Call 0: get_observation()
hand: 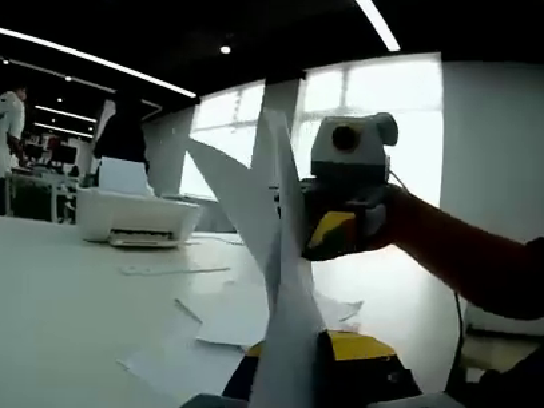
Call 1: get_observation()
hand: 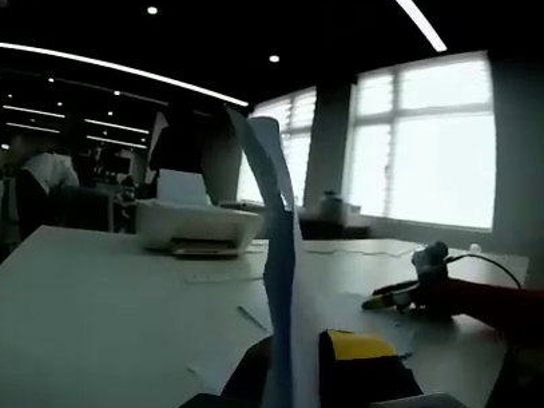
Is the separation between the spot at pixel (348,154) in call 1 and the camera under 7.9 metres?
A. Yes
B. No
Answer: A
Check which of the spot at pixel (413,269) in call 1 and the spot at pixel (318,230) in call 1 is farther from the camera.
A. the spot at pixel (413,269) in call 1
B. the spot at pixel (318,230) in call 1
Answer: B
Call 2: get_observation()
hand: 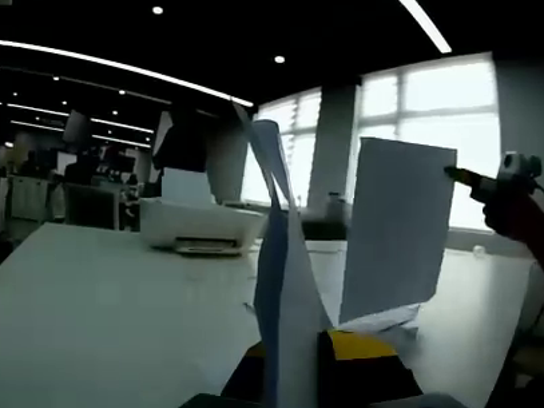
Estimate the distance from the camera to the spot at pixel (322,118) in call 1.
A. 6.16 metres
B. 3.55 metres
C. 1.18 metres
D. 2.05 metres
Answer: B
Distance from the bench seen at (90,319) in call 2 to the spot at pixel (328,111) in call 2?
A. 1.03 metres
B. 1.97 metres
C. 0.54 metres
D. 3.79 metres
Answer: D
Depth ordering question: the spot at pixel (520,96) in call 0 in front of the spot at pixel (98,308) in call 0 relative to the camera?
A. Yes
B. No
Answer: B
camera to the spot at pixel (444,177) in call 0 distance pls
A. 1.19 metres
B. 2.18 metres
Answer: B
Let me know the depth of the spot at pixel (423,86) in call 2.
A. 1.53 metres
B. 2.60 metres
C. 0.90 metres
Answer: B
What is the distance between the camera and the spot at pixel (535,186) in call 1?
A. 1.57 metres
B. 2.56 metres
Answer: A
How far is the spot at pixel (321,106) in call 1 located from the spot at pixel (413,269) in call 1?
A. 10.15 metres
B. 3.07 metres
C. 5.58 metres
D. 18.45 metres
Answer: B
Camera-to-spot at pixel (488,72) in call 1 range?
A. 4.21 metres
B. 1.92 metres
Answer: B
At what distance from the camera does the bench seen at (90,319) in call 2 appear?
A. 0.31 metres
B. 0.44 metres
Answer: A
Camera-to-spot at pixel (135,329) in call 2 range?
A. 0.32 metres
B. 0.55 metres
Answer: A
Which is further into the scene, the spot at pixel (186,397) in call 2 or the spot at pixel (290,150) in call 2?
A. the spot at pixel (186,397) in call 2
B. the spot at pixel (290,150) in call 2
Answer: B
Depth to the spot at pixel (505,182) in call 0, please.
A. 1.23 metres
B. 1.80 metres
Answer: B
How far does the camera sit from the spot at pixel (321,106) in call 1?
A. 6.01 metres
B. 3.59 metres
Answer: B
